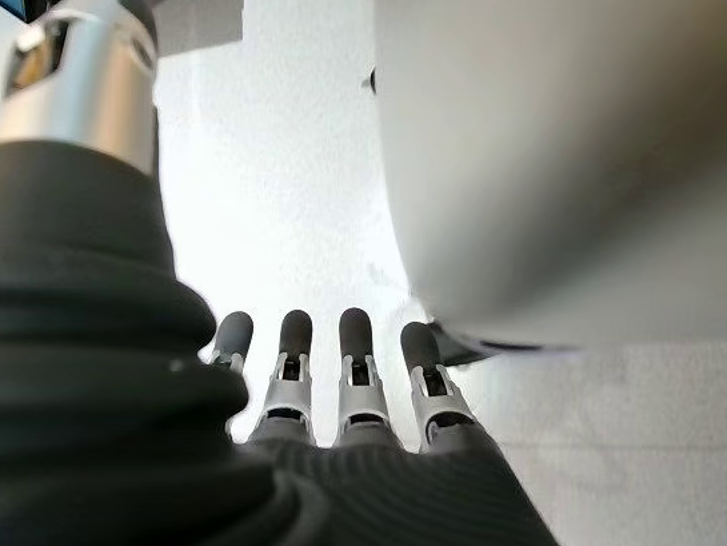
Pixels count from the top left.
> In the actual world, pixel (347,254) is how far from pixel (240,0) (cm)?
50.4 cm
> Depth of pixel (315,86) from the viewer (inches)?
26.5 in
